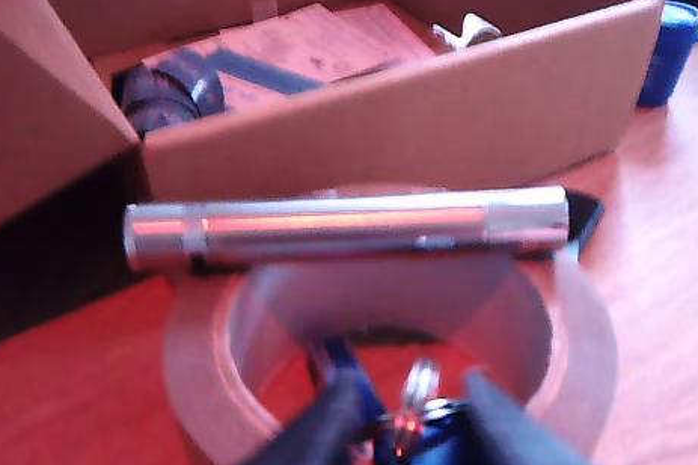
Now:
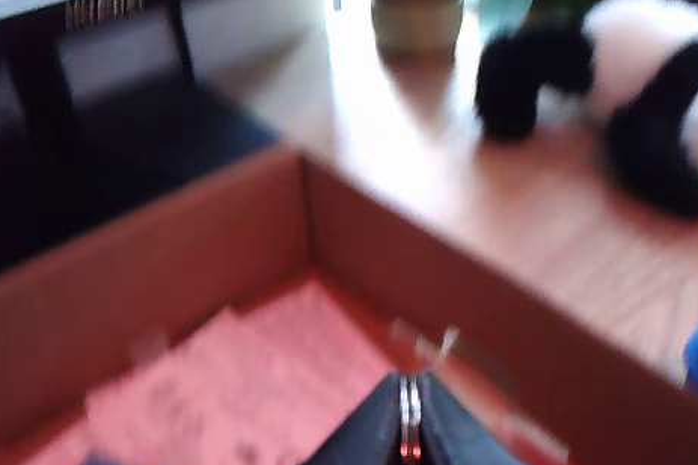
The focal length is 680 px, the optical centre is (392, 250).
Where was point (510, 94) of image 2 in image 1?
out of view
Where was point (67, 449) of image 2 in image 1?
[204, 46]
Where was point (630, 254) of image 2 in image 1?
hidden
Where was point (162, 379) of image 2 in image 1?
[269, 27]
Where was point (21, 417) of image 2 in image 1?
[180, 22]
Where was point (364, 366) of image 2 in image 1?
[405, 39]
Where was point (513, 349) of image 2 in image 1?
[503, 6]
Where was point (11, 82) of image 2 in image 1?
out of view
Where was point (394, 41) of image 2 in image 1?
out of view
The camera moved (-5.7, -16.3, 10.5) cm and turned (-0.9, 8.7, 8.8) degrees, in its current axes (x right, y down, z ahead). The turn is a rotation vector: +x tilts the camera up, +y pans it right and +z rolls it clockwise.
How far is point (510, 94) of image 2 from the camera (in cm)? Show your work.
Match in image 1: out of view, so can't triangulate
Depth ~ 38.7 cm
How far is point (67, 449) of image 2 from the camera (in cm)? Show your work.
Match in image 1: (204, 46)
Lens distortion: small
Corrected for the turn = (204, 46) rotated by (0.9, -8.7, -8.8) degrees = (54, 63)
Shift in y = 63 - 449 = -386 px
Pixels from centre = 63 - 250 = -187 px
Depth = (focal length * move down - pixels from centre * move ahead) / shift = (680 * (-16.3) - (-187) * 10.5) / (-386) = (-11084 - (-1963.5)) / (-386) = -9120.5 / (-386) = 23.6 cm
